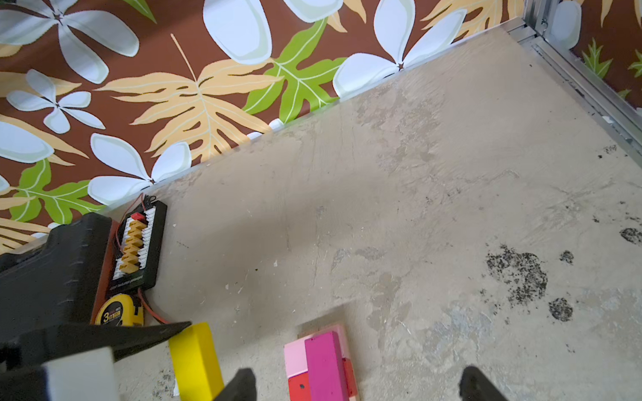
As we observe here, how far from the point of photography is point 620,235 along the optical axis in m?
0.23

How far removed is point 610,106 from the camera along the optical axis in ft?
1.06

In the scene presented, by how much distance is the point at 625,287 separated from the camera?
0.708 ft

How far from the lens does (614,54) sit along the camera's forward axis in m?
0.34

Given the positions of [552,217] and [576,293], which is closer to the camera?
[576,293]

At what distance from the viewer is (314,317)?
12.58 inches

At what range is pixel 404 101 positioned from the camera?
16.93 inches

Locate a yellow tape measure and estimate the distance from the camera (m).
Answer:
(118, 314), 0.404 m

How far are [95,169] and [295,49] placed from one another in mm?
411

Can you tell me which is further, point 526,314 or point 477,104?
point 477,104

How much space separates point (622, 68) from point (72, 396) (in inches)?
22.54

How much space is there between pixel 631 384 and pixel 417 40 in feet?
1.55

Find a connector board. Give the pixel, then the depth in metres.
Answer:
(139,246), 0.479 metres

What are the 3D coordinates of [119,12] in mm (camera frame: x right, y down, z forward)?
(-242, -214, 402)

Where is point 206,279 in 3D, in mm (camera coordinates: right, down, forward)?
(-152, 102, 409)

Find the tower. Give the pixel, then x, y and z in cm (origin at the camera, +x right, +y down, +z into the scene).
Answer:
[323,374], at (0.4, 14.1, 24.3)

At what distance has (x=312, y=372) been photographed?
0.25 metres

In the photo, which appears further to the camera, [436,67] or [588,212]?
[436,67]

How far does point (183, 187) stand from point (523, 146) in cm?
51.9

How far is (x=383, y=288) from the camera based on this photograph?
30.3 cm
